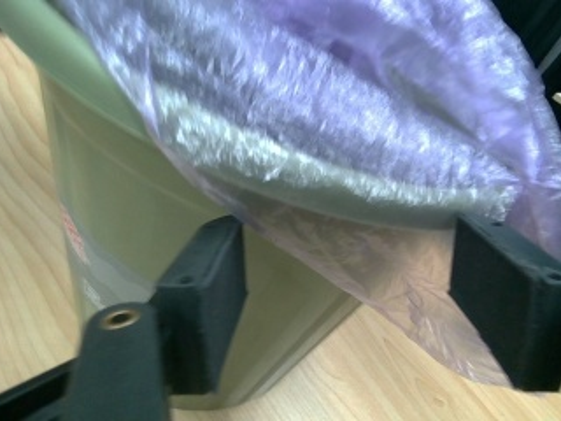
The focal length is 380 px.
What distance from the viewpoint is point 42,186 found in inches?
12.15

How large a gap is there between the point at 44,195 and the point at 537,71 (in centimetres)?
202.4

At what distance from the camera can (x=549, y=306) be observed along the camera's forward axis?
0.063 meters

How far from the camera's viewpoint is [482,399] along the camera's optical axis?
0.302 m

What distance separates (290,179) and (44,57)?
0.060 metres

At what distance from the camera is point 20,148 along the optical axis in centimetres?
33.1

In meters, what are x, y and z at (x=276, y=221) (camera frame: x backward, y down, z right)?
(-0.093, 0.003, -0.001)

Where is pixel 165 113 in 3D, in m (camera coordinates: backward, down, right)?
(-0.083, -0.021, -0.024)

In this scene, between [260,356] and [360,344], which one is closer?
[260,356]

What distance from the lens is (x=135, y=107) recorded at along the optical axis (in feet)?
0.275

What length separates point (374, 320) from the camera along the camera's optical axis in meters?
0.326

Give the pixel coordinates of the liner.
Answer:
(339, 113)

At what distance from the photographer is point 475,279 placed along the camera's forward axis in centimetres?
8.4

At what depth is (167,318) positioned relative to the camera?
70 millimetres

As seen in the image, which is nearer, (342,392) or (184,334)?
(184,334)

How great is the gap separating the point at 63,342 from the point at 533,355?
0.799 feet

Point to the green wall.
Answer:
[146,211]

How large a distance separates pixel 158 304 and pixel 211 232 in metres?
0.024

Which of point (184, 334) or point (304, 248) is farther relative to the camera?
point (304, 248)
